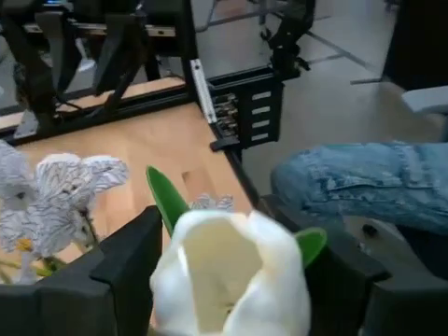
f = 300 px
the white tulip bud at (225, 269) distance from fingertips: 37 millimeters
